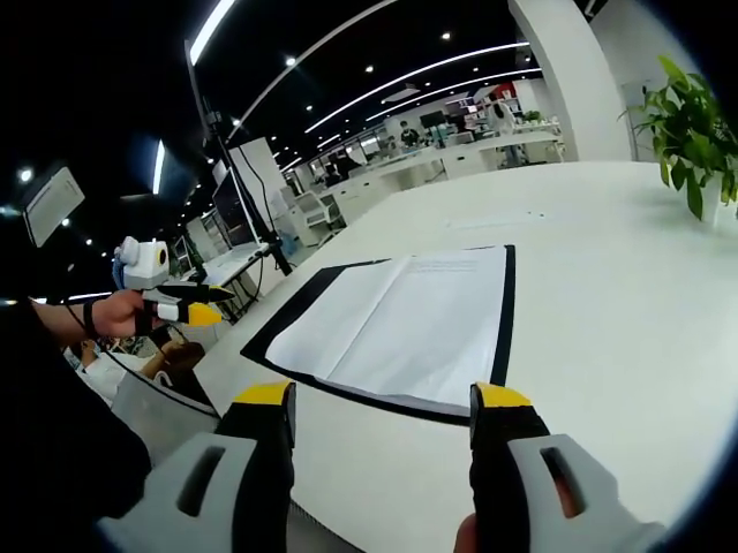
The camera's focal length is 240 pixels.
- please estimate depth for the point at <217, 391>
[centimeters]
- Approx. 36.0 cm.
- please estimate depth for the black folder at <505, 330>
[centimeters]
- Approx. 24.7 cm.
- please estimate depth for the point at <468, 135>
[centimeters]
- Approx. 335.7 cm.
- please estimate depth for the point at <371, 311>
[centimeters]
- Approx. 37.8 cm.
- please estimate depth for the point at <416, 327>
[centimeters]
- Approx. 30.3 cm.
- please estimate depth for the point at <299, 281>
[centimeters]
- Approx. 66.1 cm.
